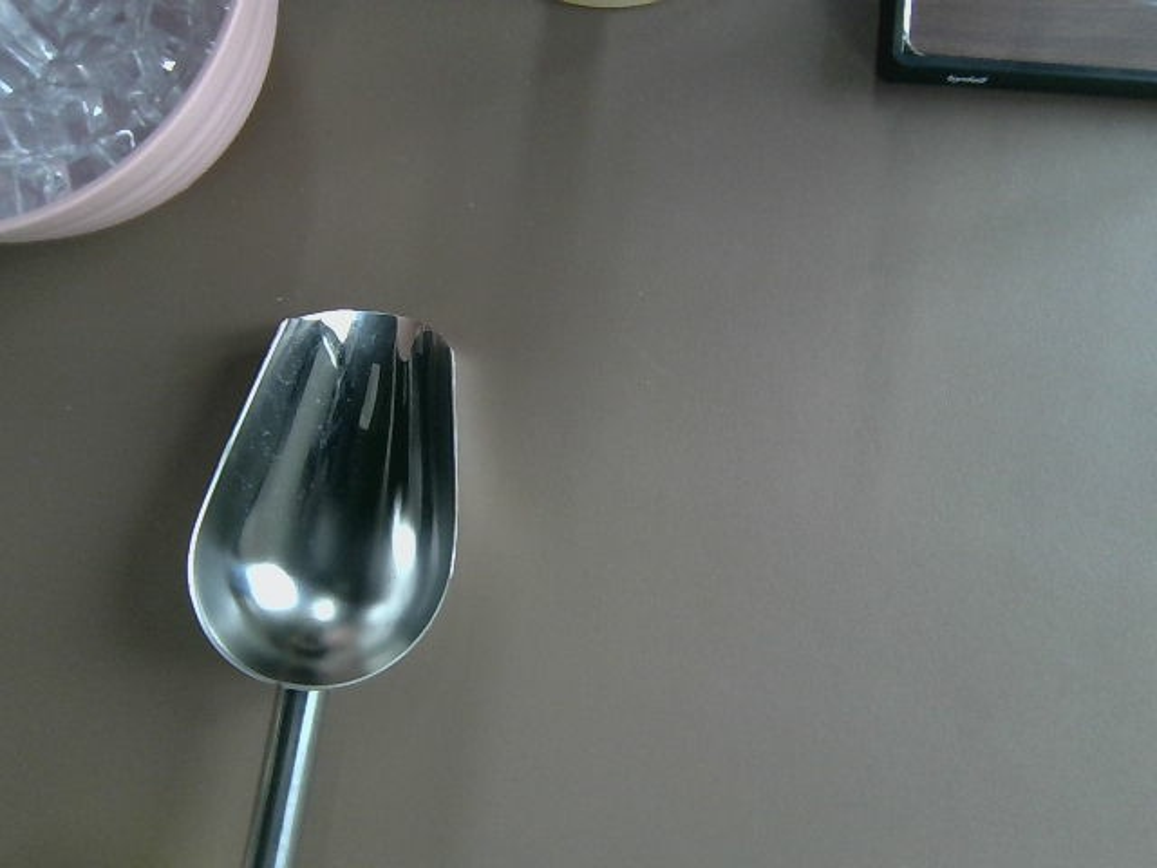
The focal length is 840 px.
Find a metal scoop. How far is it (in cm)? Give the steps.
Position in the image: (328, 523)
Opposite edges: (194, 534), (422, 632)
Apparent size = sqrt((422 - 194)^2 + (632 - 534)^2) = 248 px
Real size: about 9.2 cm
Depth = focal length * real size / apparent size = 840 * 9.2 / 248 = 31.2 cm
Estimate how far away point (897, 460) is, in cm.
34.6
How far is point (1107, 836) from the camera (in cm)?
34.2
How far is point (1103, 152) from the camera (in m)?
0.35
